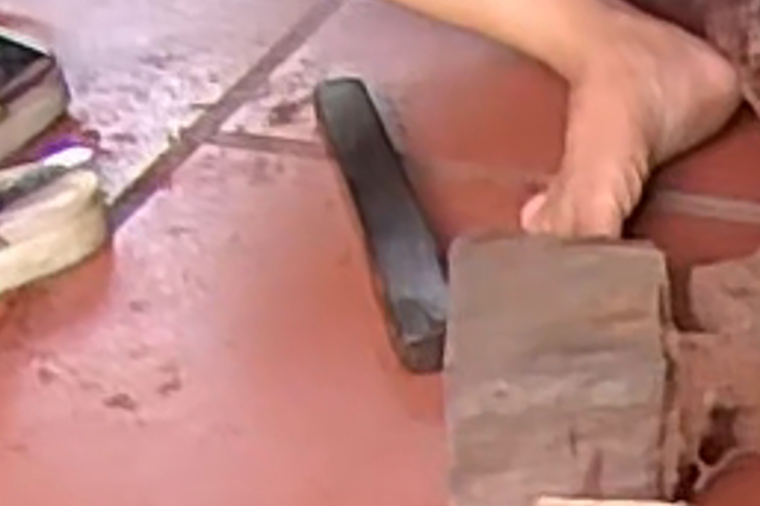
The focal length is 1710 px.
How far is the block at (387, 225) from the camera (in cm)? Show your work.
Opposite edges: (339, 76), (440, 370)
Real span ≈ 18.0 cm
Apparent span = √((440 - 339)² + (370 - 76)²) = 311 px
Depth = focal length · real span / apparent span = 1710 · 18.0 / 311 = 99.0 cm
